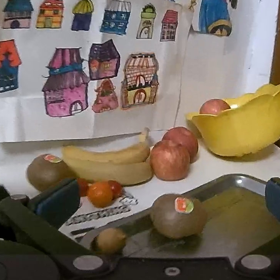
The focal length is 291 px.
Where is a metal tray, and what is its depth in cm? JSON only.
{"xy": [245, 234], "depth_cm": 33.0}
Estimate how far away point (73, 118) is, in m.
0.47
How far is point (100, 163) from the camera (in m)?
0.42
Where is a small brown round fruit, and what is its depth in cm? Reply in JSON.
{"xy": [111, 241], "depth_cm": 26.9}
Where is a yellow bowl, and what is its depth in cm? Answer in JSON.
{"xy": [245, 126], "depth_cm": 48.6}
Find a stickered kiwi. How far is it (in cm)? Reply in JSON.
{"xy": [179, 215], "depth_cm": 30.3}
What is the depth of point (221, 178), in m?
0.45
